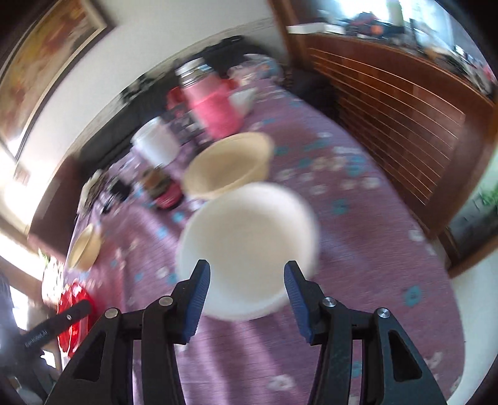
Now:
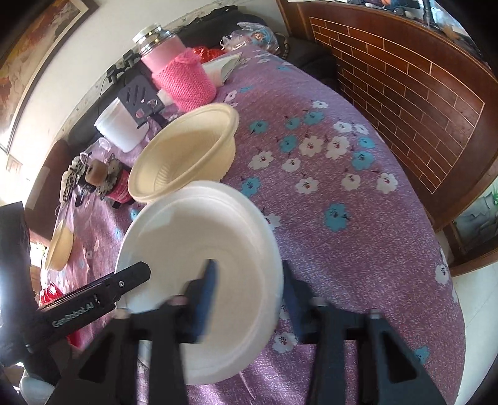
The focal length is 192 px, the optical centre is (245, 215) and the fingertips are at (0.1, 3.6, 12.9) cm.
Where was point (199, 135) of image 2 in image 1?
[236, 155]
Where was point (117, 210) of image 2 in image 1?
[160, 213]
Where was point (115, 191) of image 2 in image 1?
[163, 196]
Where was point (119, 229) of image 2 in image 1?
[162, 229]
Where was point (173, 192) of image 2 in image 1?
[231, 191]
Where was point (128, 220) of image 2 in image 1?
[172, 221]
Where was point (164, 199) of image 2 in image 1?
[227, 196]
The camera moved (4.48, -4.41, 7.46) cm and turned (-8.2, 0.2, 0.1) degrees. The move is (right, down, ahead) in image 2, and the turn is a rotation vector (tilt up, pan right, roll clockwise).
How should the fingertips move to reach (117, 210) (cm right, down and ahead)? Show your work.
Match in image 1: (160, 213)
Lens distortion: too large to triangulate
Depth ≈ 27.5 cm
Right of the camera ≈ -22.1 cm
Down from the camera ≈ -0.7 cm
Offset = (right, down, depth) − fingertips = (-22.1, -0.7, 27.5) − (0.1, 3.6, 12.9) = (-22.2, -4.3, 14.6) cm
Between the fingers? no
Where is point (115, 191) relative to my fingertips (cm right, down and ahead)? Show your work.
Match in image 1: (163, 196)
Lens distortion: too large to triangulate
Depth ≈ 23.0 cm
Right of the camera ≈ -19.0 cm
Down from the camera ≈ -3.4 cm
Offset = (right, down, depth) − fingertips = (-19.0, -3.4, 23.0) − (0.1, 3.6, 12.9) = (-19.1, -7.0, 10.1) cm
Between the fingers? no
